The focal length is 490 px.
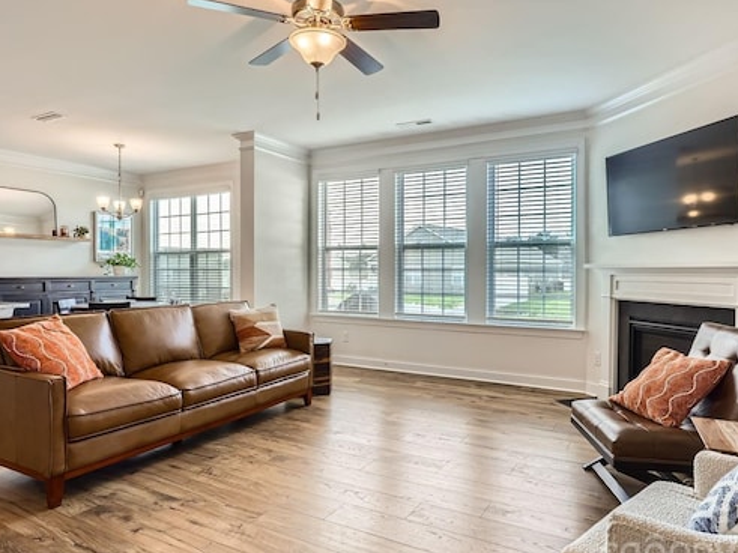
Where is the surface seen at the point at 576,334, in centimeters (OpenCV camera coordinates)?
(204, 57, 476)

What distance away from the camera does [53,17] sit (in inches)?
117

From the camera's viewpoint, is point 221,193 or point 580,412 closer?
point 580,412

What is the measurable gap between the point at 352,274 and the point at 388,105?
7.39 feet

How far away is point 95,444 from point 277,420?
1.52m

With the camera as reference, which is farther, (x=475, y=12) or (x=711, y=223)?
(x=711, y=223)

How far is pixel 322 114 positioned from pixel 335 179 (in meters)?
1.38

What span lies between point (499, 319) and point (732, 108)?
271cm

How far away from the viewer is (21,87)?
416 cm

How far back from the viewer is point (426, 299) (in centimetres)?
565

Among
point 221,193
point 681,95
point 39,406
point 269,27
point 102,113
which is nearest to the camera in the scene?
point 39,406

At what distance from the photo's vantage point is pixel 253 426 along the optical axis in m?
3.86

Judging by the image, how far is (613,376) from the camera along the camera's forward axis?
4389 millimetres

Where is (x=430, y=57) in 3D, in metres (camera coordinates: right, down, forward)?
(0.44, -1.56, 3.49)

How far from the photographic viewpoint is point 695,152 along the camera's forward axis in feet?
11.4

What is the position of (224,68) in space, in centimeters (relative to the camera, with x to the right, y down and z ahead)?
(-108, -157, 372)

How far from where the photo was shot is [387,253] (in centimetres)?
585

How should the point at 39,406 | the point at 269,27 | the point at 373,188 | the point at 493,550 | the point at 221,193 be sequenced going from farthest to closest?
the point at 221,193, the point at 373,188, the point at 269,27, the point at 39,406, the point at 493,550

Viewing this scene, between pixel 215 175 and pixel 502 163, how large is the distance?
4.21m

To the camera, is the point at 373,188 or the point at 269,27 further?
the point at 373,188

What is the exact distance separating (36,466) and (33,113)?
12.3ft

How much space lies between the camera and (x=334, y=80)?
3.94m

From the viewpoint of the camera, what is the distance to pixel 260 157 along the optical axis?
5591 mm
